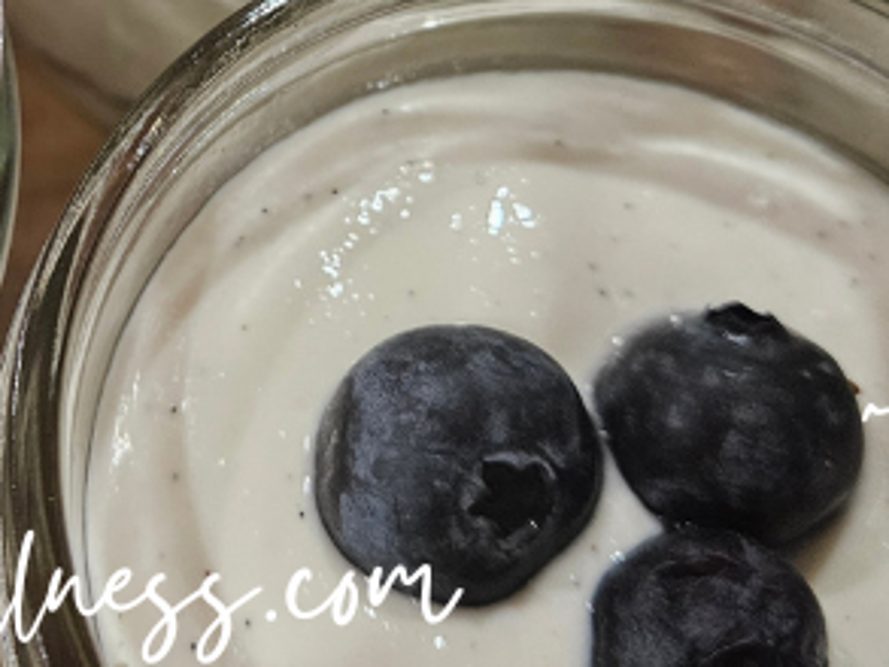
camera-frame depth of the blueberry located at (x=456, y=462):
102 mm
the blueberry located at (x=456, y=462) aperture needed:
14 mm
